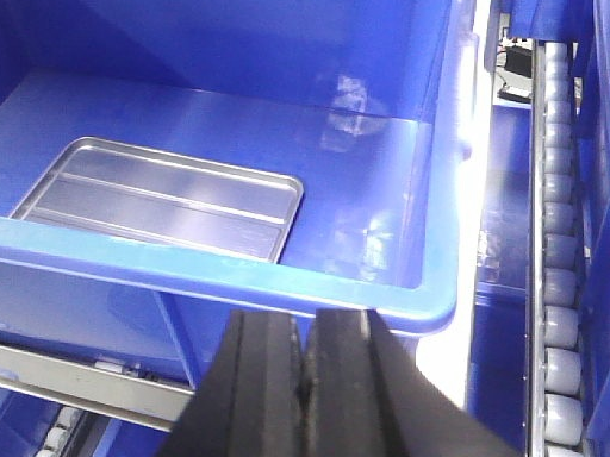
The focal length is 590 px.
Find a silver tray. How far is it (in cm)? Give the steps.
Pixel: (112, 188)
Edges: (43, 176), (292, 220)
Apparent size = sqrt((292 - 43)^2 + (220 - 176)^2) = 253 px
Actual size ≈ 23.5 cm
Distance from the camera = focal length * actual size / apparent size = 590 * 23.5 / 253 = 54.8 cm
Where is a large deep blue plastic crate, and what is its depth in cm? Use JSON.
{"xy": [313, 61], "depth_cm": 56.8}
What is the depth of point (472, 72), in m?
0.381
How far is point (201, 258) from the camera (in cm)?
28.2
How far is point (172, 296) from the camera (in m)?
0.306
